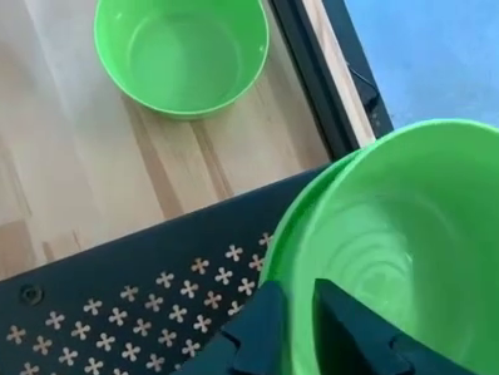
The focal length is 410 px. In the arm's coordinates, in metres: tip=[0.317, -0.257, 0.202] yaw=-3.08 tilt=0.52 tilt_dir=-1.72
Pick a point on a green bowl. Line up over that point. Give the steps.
Green bowl: at (183, 49)
Going straight down, the gripper lands at: (243, 289)
Offset right in the image ≈ -0.052 m
Offset up in the image ≈ 0.192 m
Image right, in the arm's axes = (cos(yaw), sin(yaw)) = (cos(-3.08), sin(-3.08)) = (-0.998, -0.062)
Image up, in the arm's axes = (-sin(yaw), cos(yaw)) = (0.062, -0.998)
Move = offset right * image right + offset up * image up = -0.052 * (-0.998, -0.062) + 0.192 * (0.062, -0.998) = (0.064, -0.188) m
New position = tip + move = (0.317, -0.257) + (0.064, -0.188) = (0.381, -0.445) m
Distance to move = sqrt(0.064^2 + (-0.188)^2) = 0.199 m
Lined up to begin with (within 0.02 m)? 0.199 >= 0.02, so no
